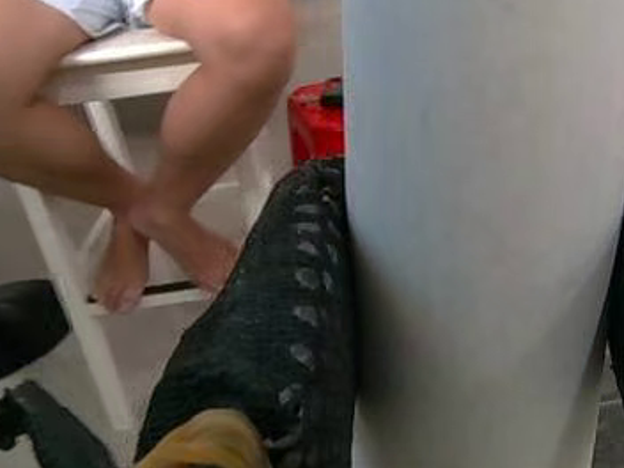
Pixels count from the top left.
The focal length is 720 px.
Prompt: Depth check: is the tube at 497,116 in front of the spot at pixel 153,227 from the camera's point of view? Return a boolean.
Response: true

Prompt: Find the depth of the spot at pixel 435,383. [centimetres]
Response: 8.0 centimetres

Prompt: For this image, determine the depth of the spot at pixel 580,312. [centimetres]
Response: 7.5 centimetres

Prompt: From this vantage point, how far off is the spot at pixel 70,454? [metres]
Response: 0.227 metres

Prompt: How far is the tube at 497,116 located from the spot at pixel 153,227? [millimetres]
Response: 1044 millimetres

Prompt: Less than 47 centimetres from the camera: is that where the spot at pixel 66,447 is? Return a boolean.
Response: true

